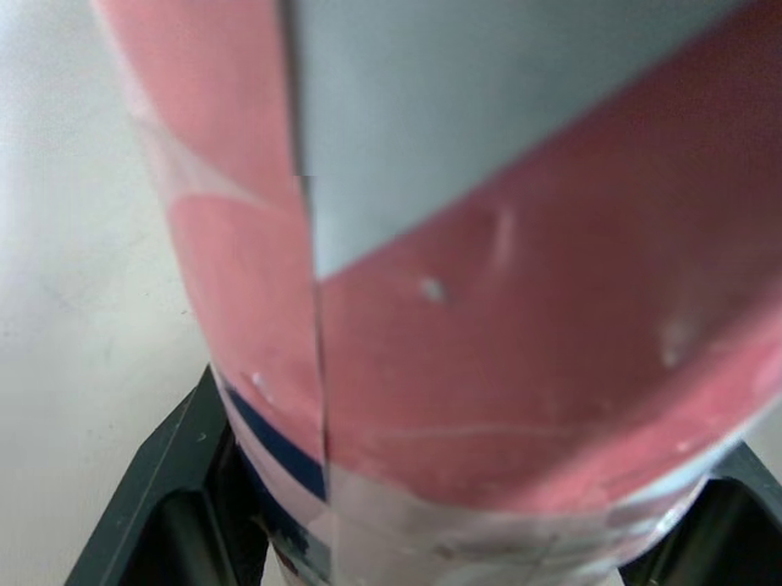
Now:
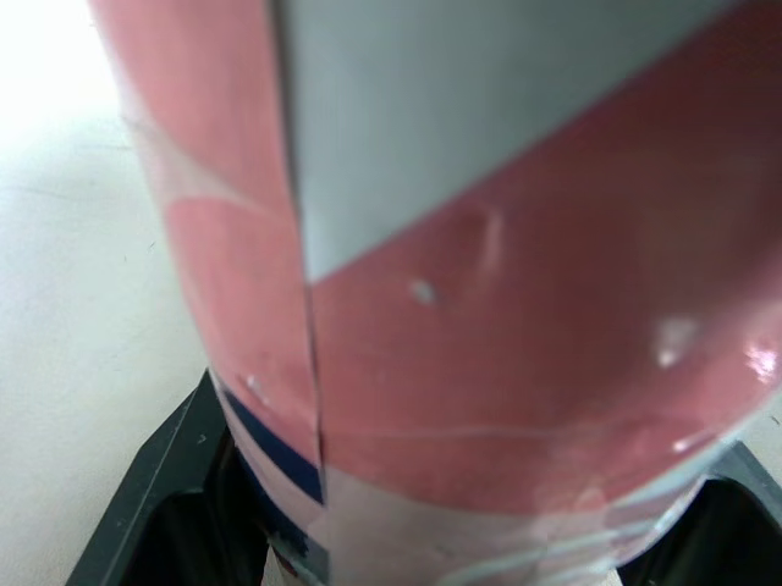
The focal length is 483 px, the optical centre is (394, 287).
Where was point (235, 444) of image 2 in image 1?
on the gripper
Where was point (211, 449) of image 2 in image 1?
on the gripper
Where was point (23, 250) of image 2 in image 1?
out of view
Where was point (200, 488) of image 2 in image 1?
on the gripper
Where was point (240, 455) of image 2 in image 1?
on the gripper
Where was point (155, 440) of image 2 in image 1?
on the gripper
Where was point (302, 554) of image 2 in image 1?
on the gripper
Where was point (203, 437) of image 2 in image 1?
on the gripper
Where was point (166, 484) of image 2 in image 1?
on the gripper
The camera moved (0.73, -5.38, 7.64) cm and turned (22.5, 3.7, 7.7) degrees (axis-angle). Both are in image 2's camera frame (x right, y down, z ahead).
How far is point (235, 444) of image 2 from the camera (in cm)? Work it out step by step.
Match in image 1: it moves with the camera, so can't triangulate
Depth by eye ≈ 6.3 cm
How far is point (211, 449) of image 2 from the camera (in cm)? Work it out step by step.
Match in image 1: it moves with the camera, so can't triangulate
Depth by eye ≈ 6.3 cm
